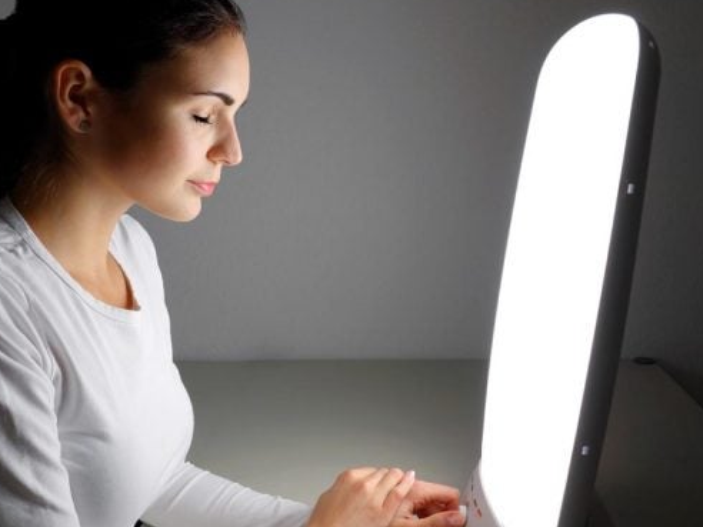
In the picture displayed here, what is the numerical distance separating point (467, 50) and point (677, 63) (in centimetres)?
28

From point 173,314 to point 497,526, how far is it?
29.0 inches

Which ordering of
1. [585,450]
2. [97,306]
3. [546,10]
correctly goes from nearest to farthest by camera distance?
[585,450] → [97,306] → [546,10]

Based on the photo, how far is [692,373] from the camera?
4.94 feet

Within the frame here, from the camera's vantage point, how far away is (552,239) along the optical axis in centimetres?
75

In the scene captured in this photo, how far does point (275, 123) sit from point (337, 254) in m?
0.21

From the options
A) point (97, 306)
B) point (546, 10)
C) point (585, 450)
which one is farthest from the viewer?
point (546, 10)

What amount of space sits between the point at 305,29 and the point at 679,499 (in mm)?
739

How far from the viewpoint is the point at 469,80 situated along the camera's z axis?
1353mm

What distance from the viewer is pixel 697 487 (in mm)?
1090

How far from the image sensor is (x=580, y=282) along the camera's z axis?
0.70m

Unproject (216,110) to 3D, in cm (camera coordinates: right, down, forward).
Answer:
(-11, -13, 82)

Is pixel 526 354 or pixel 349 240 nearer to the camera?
pixel 526 354

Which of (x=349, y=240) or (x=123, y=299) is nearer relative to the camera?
(x=123, y=299)

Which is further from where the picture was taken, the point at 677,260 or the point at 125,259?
the point at 677,260

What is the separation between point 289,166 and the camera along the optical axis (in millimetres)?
1377

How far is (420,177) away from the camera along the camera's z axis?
1390 mm

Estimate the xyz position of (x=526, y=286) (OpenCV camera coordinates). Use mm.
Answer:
(139, 18, 798)

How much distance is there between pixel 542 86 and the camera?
0.84 m

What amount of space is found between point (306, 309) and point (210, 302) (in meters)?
0.14

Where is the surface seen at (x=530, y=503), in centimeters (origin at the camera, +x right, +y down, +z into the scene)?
(14, 19, 78)

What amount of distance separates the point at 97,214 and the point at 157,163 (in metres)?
0.09

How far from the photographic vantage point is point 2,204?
0.81 meters
